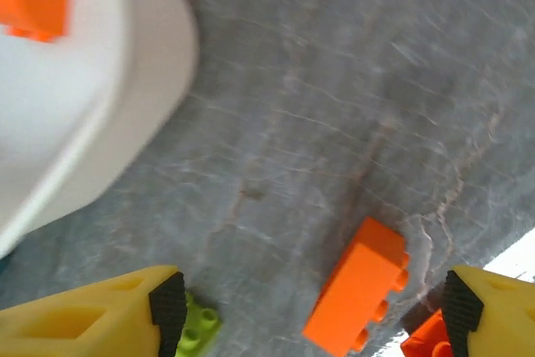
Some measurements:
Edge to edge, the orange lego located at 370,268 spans 26 mm.
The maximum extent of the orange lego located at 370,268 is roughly 55 mm.
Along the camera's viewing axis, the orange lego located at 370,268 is 142 mm out.
